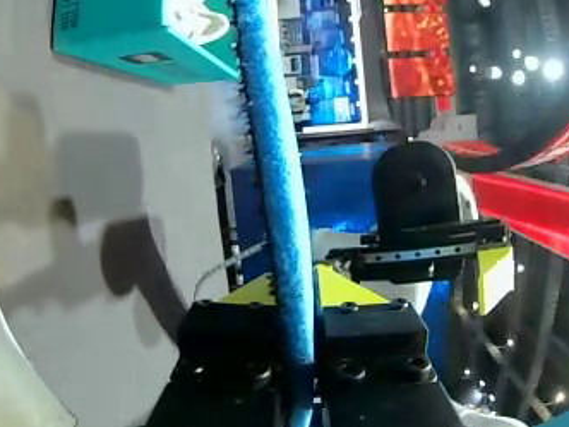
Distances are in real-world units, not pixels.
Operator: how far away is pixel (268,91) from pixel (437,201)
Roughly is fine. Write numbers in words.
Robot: Twenty-three centimetres.
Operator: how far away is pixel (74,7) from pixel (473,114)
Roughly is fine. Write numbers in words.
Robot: Seven hundred sixty centimetres.
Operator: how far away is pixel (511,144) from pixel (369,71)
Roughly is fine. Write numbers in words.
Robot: Three hundred nine centimetres.
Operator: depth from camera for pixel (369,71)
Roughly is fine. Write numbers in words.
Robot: Six hundred fifty-two centimetres.
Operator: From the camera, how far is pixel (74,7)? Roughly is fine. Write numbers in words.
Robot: Twenty-eight centimetres.
